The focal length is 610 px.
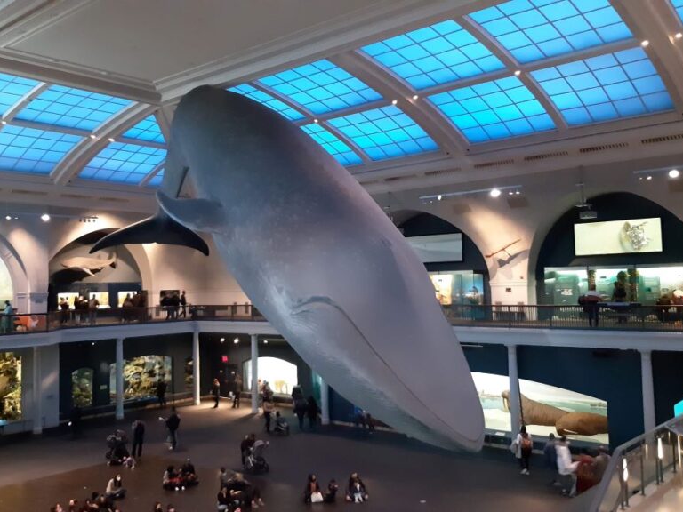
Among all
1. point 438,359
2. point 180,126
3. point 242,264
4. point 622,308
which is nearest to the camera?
point 438,359

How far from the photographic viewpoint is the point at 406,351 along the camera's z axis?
2750 mm

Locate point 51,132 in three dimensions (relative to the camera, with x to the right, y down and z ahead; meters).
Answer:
(-11.93, -5.06, 24.40)

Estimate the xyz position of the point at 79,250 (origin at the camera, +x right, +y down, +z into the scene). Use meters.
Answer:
(-13.82, -0.31, 31.39)

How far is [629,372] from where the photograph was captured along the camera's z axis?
19655 mm

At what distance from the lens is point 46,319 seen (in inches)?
918

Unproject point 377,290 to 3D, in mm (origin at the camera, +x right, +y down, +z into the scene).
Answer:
(173, 166, 2961)

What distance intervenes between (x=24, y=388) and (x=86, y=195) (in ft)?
30.4

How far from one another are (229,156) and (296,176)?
0.69 meters

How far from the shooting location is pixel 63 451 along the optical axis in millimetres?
20570

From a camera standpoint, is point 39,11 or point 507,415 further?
point 507,415

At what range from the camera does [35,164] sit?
26.3 m

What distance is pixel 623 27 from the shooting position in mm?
17054

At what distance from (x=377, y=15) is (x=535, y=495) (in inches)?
513

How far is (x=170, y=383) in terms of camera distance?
30825 millimetres

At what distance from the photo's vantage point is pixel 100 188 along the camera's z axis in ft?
94.4

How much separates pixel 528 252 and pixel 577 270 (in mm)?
2334

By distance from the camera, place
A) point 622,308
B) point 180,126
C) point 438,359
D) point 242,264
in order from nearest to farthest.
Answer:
point 438,359, point 242,264, point 180,126, point 622,308

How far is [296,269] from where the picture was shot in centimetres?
310

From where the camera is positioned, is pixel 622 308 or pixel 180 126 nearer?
pixel 180 126

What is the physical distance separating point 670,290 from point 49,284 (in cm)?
2804

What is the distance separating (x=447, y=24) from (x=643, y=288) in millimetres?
13049
